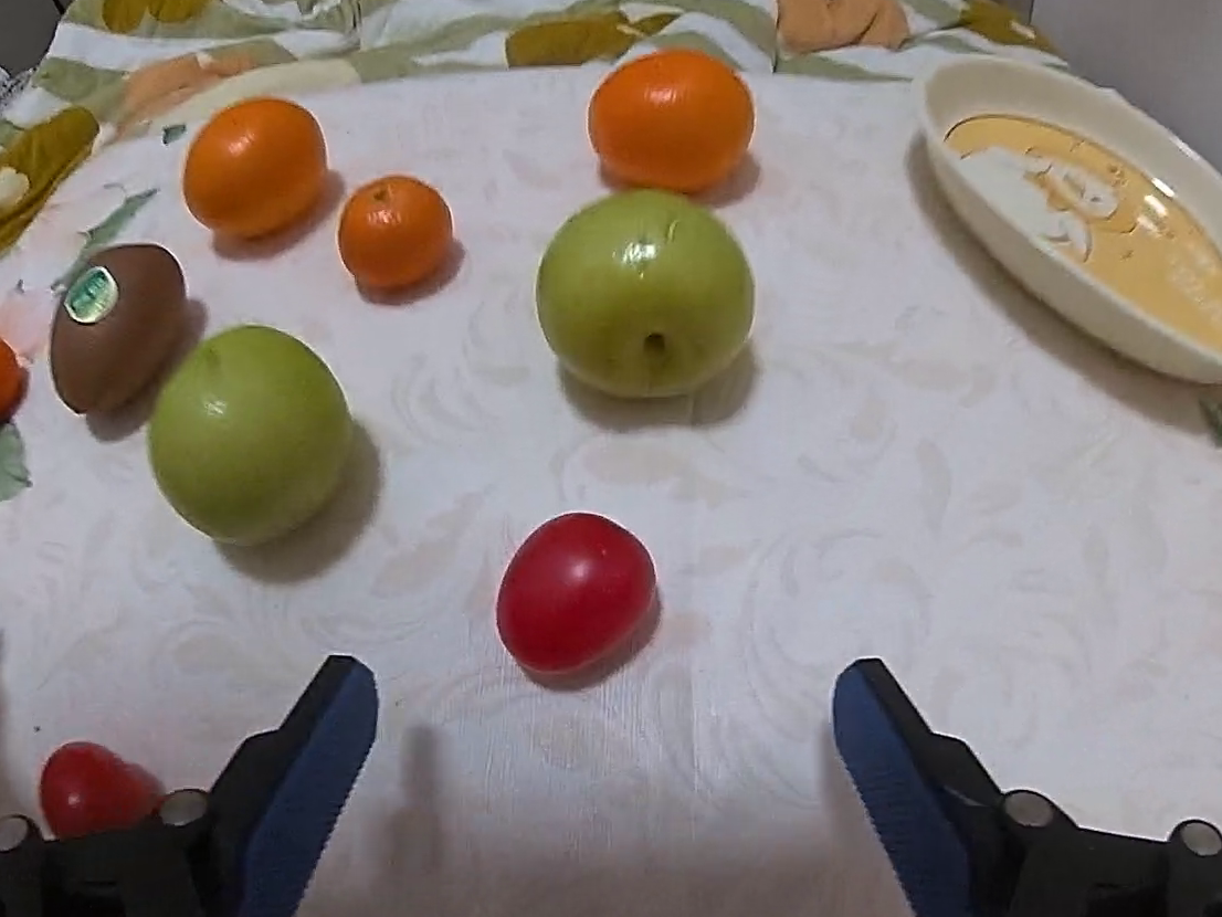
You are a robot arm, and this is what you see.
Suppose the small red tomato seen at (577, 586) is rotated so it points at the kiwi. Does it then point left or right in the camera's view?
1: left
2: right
1: left
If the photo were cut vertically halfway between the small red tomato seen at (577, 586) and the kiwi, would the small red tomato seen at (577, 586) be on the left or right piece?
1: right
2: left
1: right
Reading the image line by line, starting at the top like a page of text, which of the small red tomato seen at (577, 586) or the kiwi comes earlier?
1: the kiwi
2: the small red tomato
1: the kiwi
